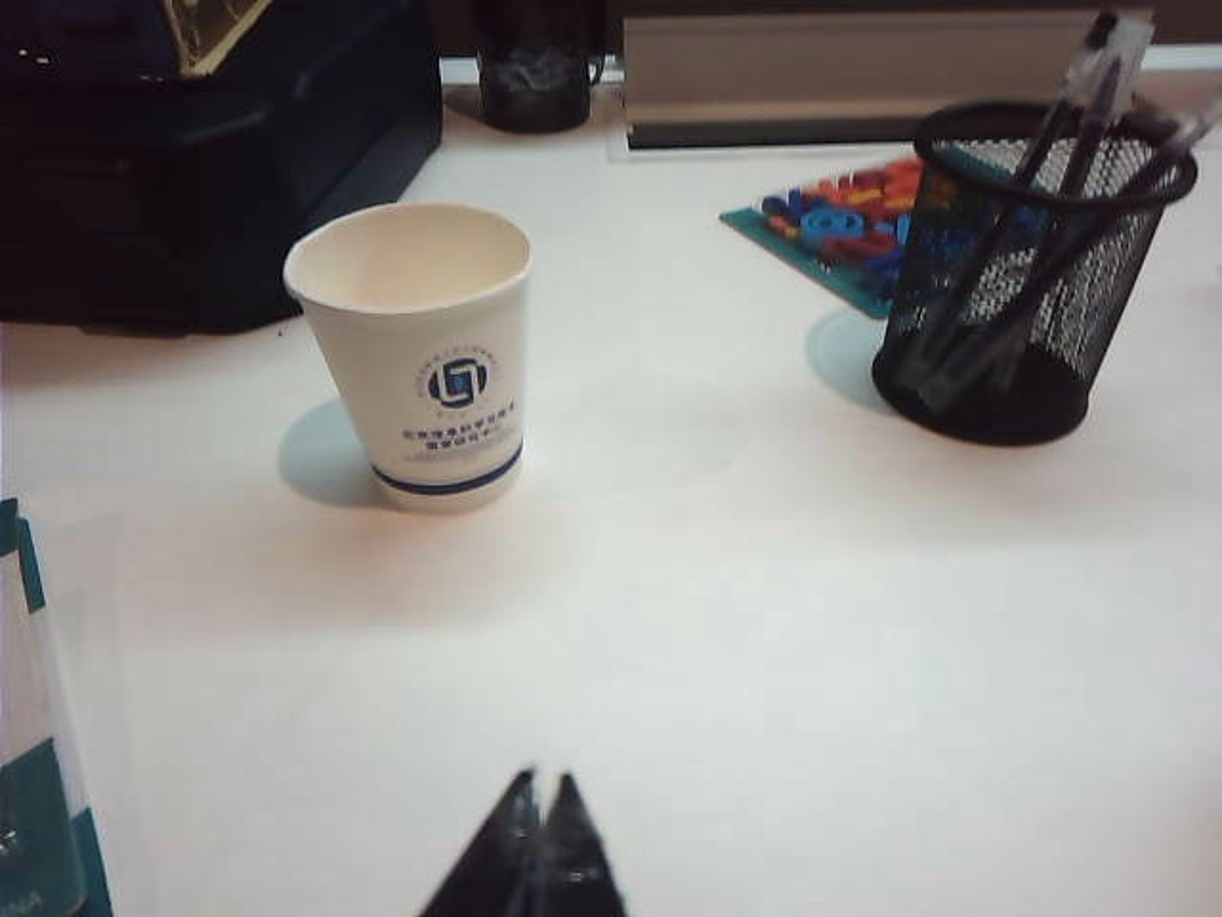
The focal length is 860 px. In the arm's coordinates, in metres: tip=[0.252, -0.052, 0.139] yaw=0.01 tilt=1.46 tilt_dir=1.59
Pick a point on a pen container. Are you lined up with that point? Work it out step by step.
Pen container: at (1012, 287)
Going straight down, the gripper lands: below the image
Offset right in the image ≈ 0.133 m
Offset up in the image ≈ 0.217 m
Image right, in the arm's axes = (cos(yaw), sin(yaw)) = (cos(0.01), sin(0.01)) = (1.000, 0.010)
Image up, in the arm's axes = (-sin(yaw), cos(yaw)) = (-0.010, 1.000)
Move = offset right × image right + offset up × image up = 0.133 × (1.000, 0.010) + 0.217 × (-0.010, 1.000) = (0.131, 0.218) m
Target = tip + move = (0.252, -0.052) + (0.131, 0.218) = (0.383, 0.166) m
Distance to move = √(0.131² + 0.218²) = 0.254 m
Lined up (within 0.02 m)? 0.254 ≥ 0.02, so no
